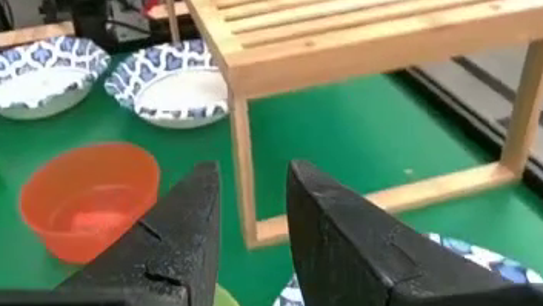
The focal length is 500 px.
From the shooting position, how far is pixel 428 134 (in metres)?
0.509

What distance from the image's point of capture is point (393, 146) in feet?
1.624

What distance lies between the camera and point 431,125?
0.520 meters

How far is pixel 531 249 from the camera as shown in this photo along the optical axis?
398 millimetres

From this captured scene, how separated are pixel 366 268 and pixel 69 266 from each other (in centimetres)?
36.2

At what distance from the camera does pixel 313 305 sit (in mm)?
92

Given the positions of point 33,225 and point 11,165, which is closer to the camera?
point 33,225

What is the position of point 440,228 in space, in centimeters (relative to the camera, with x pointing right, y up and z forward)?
(13.1, -5.8, 41.5)

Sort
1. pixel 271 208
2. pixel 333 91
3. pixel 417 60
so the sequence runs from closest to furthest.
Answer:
pixel 417 60, pixel 271 208, pixel 333 91

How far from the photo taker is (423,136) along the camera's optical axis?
507 mm

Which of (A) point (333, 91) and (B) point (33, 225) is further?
(A) point (333, 91)

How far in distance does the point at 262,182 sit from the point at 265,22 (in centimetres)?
16.9

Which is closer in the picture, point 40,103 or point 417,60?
point 417,60

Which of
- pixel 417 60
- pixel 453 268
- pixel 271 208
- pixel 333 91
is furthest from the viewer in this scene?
pixel 333 91

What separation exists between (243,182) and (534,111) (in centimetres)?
22.8

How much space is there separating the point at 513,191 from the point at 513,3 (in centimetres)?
17.3

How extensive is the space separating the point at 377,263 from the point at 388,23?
0.287 metres

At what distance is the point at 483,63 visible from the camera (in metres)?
2.257

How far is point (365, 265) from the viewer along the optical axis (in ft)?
0.230

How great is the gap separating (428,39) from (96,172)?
290mm

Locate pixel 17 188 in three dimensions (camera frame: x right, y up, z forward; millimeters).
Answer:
(-241, -35, 453)

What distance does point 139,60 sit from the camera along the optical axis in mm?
547

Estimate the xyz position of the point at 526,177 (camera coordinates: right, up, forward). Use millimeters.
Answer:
(213, -19, 448)
